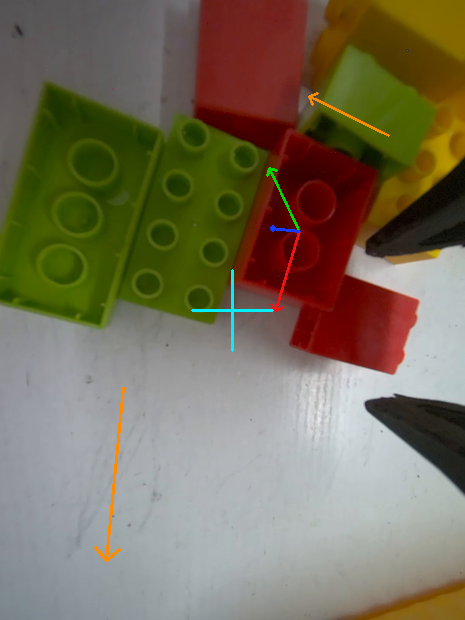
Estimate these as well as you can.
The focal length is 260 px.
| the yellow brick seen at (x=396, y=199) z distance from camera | 9.5 centimeters. |
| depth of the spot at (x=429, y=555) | 13.0 centimeters. |
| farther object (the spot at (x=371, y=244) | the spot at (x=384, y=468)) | The spot at (x=384, y=468). |
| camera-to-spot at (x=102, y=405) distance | 9.5 centimeters. |
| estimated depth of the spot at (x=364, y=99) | 7.8 centimeters. |
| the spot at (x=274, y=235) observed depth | 9.1 centimeters. |
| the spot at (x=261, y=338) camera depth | 10.7 centimeters. |
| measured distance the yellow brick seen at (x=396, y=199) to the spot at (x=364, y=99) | 3.3 centimeters. |
